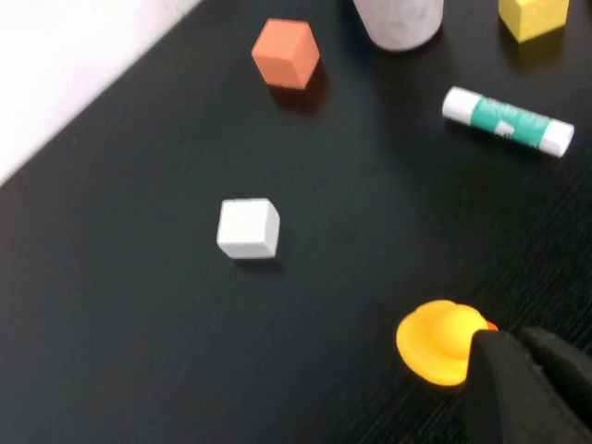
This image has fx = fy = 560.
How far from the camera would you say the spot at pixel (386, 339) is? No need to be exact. Approximately 35 centimetres.
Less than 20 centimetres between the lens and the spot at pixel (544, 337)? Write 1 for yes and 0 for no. 1
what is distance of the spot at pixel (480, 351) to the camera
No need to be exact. Depth: 11 centimetres.
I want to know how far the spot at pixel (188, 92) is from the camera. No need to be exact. Close to 51 centimetres.
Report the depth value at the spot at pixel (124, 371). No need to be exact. Roughly 39 centimetres.
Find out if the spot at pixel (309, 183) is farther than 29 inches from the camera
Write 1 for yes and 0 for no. 0
